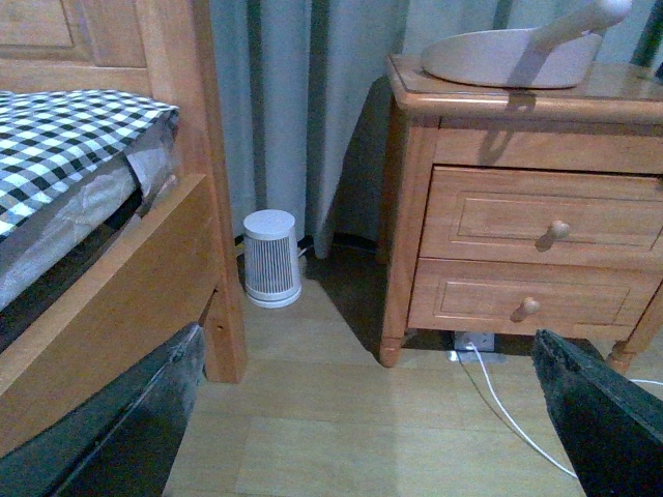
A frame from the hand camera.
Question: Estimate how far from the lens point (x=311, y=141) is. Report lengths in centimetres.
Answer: 89.5 centimetres

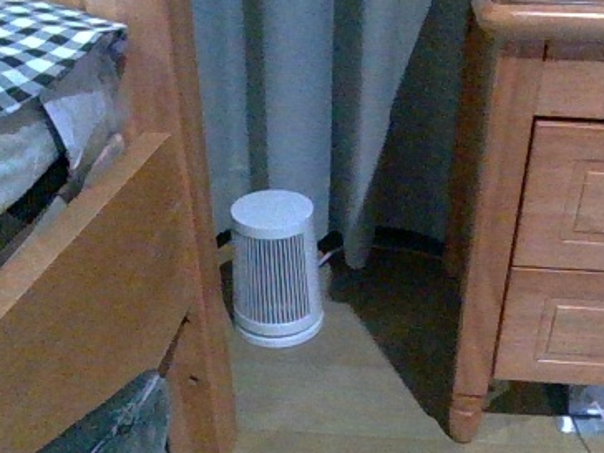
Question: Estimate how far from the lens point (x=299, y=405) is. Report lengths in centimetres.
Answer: 82.4 centimetres

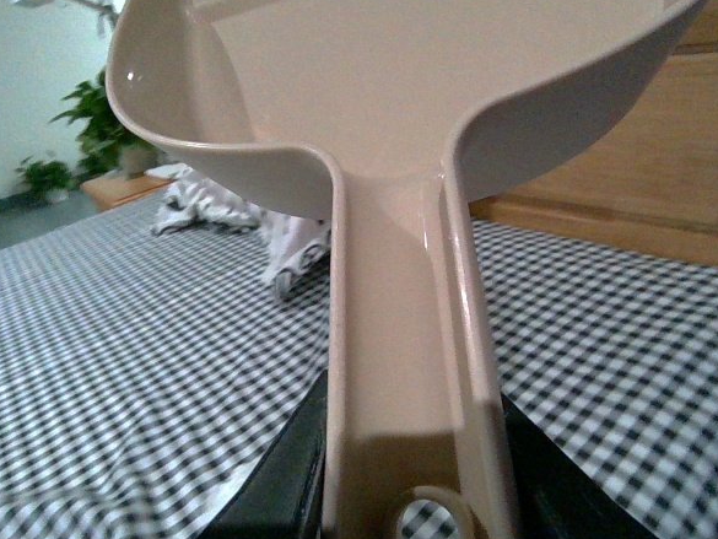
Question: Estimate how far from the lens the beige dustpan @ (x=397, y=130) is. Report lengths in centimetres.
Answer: 18.8 centimetres

